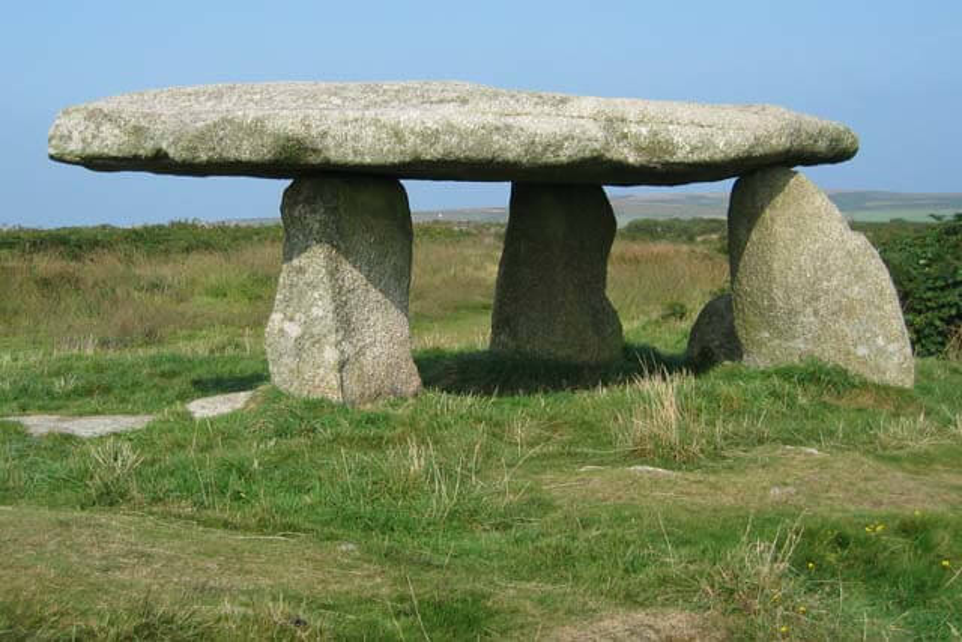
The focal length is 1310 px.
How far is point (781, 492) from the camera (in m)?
7.77
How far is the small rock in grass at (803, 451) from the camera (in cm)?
892.2
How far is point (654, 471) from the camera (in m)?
8.18
